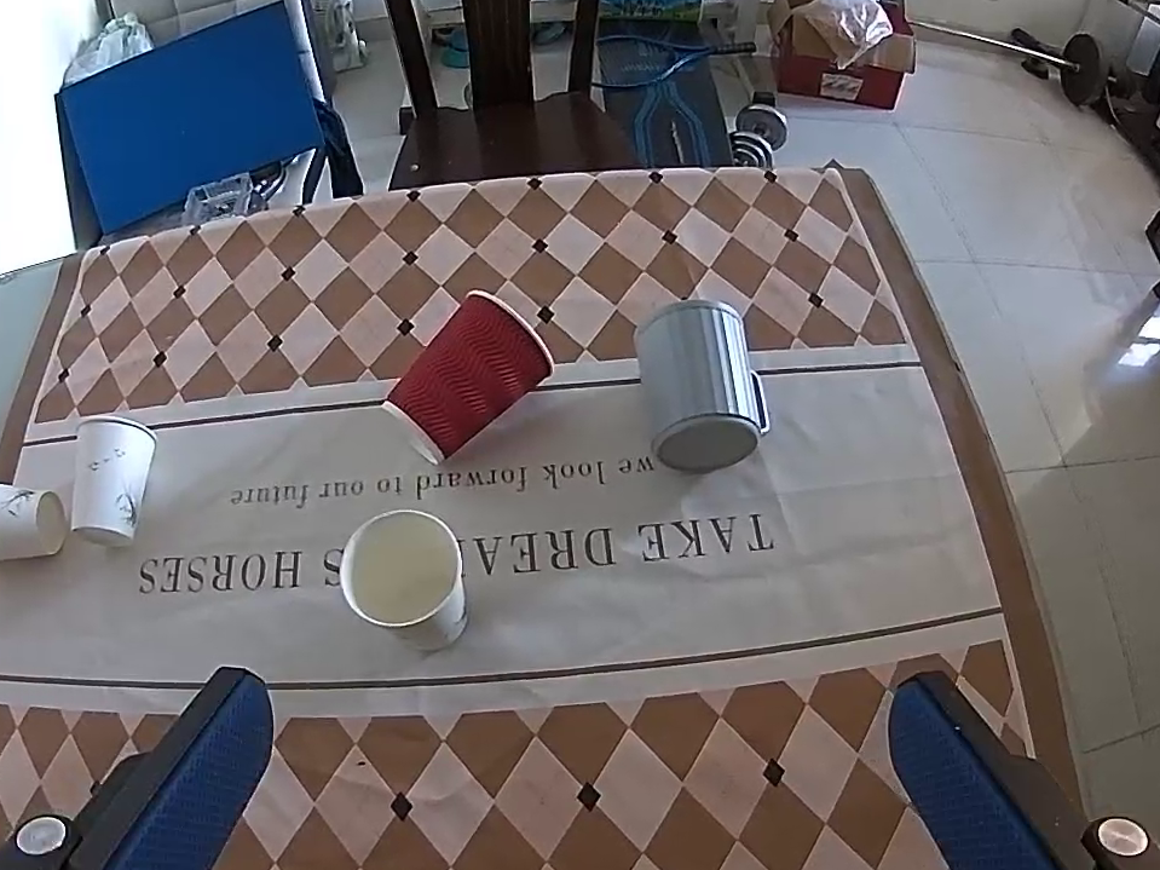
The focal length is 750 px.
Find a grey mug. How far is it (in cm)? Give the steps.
Pixel: (694, 369)
Edge pixels: (689, 301), (715, 469)
Apparent size = sqrt((715 - 689)^2 + (469 - 301)^2) = 170 px
Physical size ≈ 12.5 cm
Distance = focal length * physical size / apparent size = 750 * 12.5 / 170 = 55.1 cm
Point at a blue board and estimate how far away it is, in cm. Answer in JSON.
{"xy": [218, 102], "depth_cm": 110.0}
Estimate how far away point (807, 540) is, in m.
0.536
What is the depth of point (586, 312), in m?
0.641
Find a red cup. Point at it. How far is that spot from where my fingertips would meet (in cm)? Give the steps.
Where the fingertips would meet: pixel (583, 669), depth ≈ 12.9 cm
Red cup: pixel (486, 358), depth ≈ 52.9 cm
Forward = object depth - fingertip depth = 52.9 - 12.9 = 40.0 cm
Right of the fingertips ≈ -6.6 cm
Down from the fingertips ≈ -11.1 cm
Total distance = sqrt(forward^2 + right^2 + down^2) = sqrt(40.0^2 + (-6.6)^2 + (-11.1)^2) = 42.0 cm
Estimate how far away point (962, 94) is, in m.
2.107
